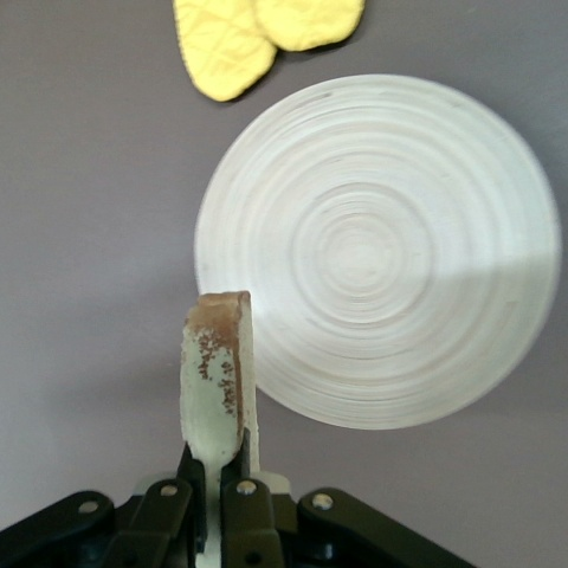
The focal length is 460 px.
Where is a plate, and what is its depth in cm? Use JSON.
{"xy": [381, 213], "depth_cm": 40.2}
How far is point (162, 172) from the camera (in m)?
0.504
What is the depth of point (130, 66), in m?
0.508
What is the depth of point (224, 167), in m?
0.427
